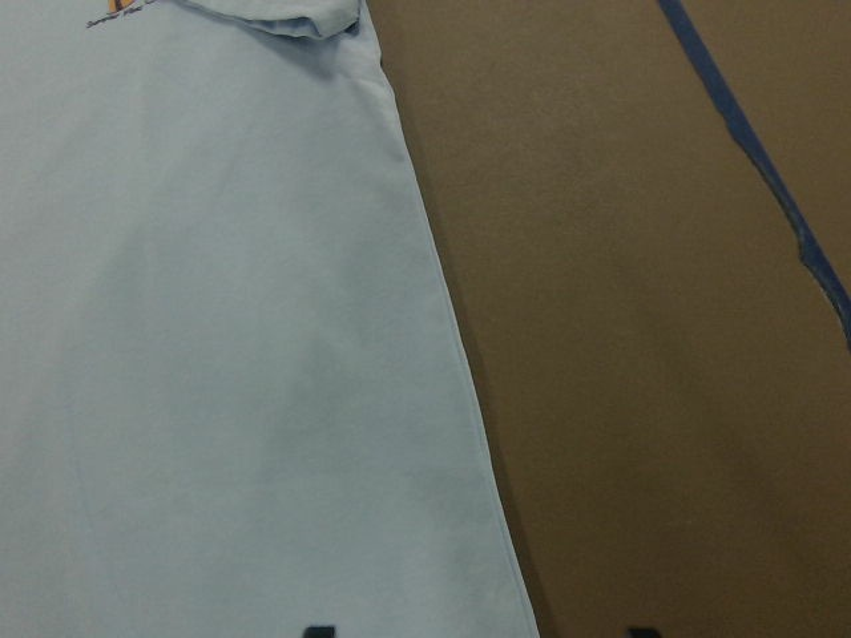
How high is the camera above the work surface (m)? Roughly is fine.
0.26 m.

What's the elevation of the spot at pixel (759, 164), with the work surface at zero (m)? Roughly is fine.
0.00 m.

